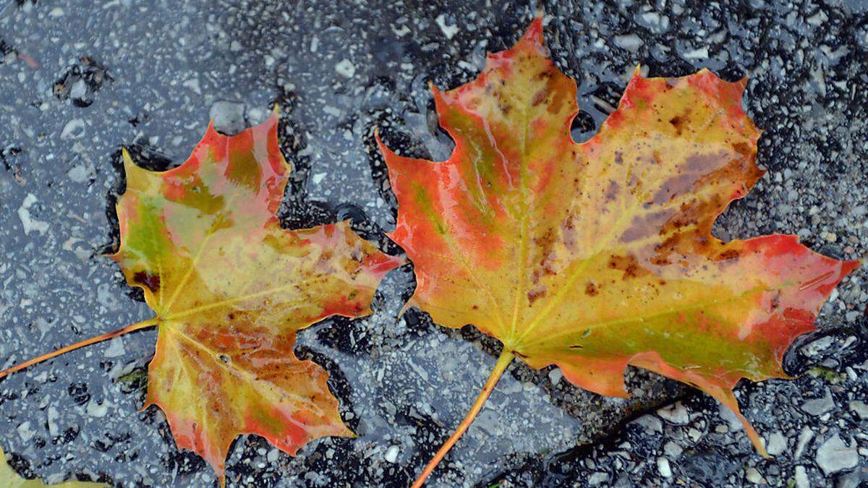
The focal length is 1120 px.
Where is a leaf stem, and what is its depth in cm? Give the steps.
Position in the image: (469, 415)
Opposite edges: (417, 486), (511, 350)
Size in pixels = sqrt((511 - 417)^2 + (486 - 350)^2) = 165 px
Real size ≈ 4.3 cm
Distance from the camera = focal length * real size / size in pixels = 1120 * 4.3 / 165 = 29.2 cm
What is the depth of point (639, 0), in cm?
31.5
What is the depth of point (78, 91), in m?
0.316
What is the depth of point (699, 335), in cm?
27.8
